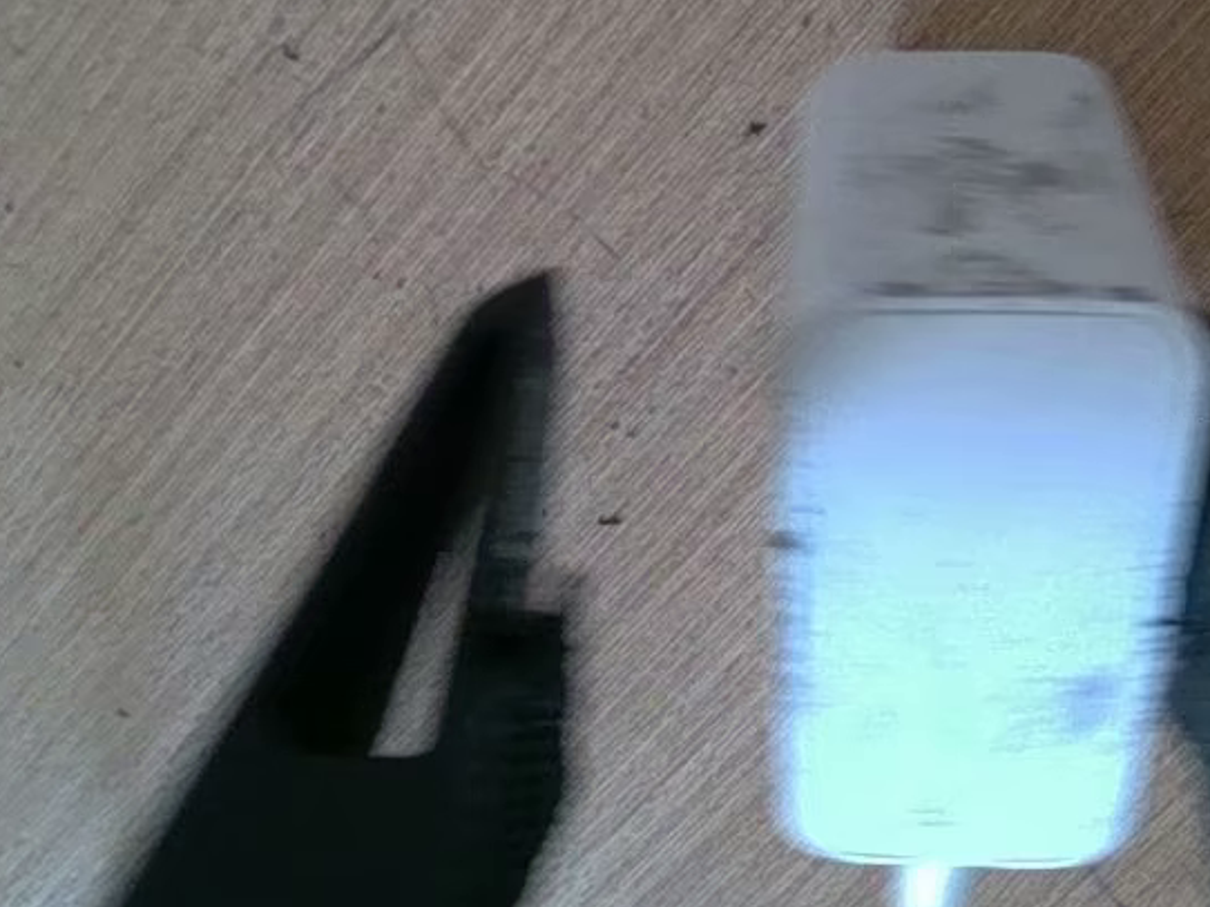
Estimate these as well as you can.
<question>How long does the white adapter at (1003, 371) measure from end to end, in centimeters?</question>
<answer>Approximately 7.2 centimeters.</answer>
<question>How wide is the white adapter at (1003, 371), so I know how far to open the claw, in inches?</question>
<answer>Around 1.2 inches across.</answer>
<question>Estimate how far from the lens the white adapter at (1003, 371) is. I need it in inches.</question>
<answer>3.8 inches or so.</answer>
